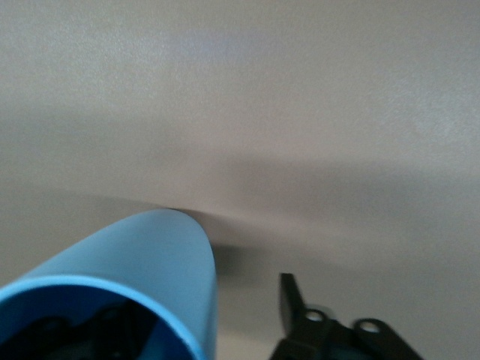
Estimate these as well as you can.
Relative to the hand, does the cup seen at x=135, y=285 fall on the left or right? I'd say left.
